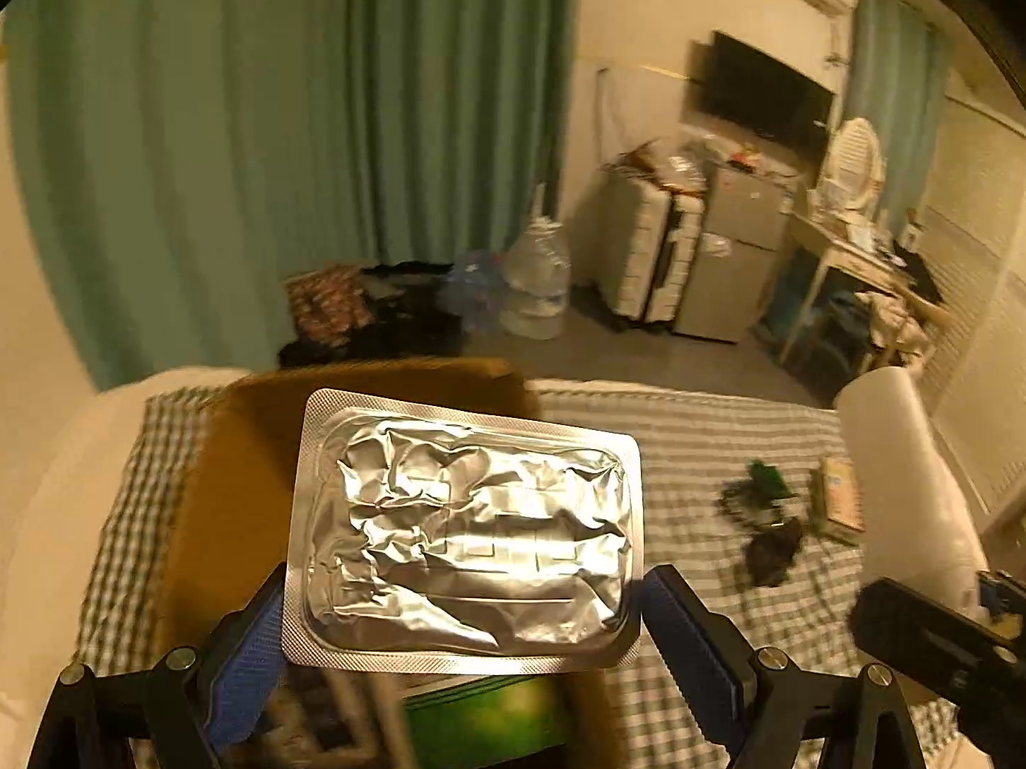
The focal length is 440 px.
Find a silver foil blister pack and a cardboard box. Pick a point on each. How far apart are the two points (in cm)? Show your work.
Silver foil blister pack: at (451, 540), depth ~ 10.7 cm
Cardboard box: at (235, 508), depth ~ 26.6 cm
Offset across the image ~ 16.1 cm
Depth offset = 26.6 - 10.7 = 15.9 cm
Distance = sqrt(offset across the image**2 + depth offset**2) = sqrt(16.1**2 + 15.9**2) = 22.6 cm
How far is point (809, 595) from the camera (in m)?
0.33
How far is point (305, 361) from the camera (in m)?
1.34
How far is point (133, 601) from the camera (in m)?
0.29
